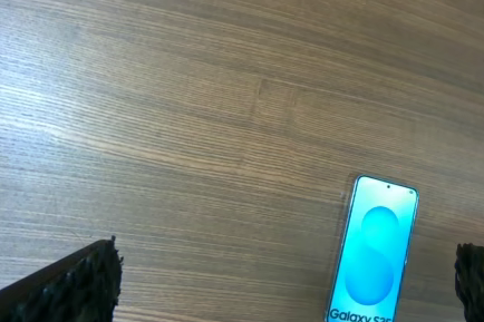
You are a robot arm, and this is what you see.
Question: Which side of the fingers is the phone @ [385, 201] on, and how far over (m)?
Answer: 0.090 m right.

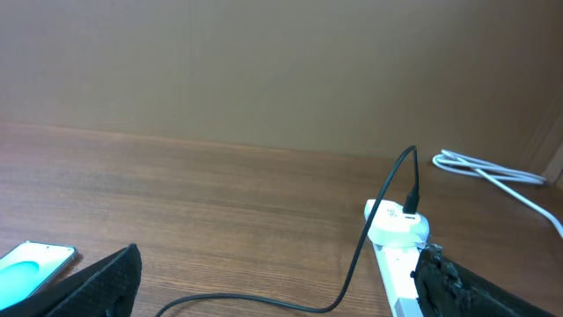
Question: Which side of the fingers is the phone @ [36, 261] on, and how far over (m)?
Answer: 0.259 m left.

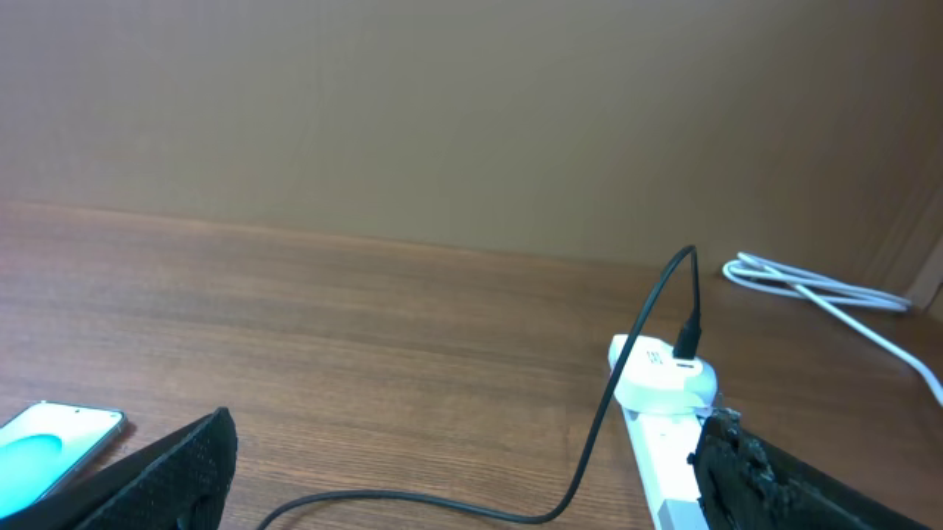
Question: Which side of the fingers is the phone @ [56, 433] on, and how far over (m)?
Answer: 0.262 m left.

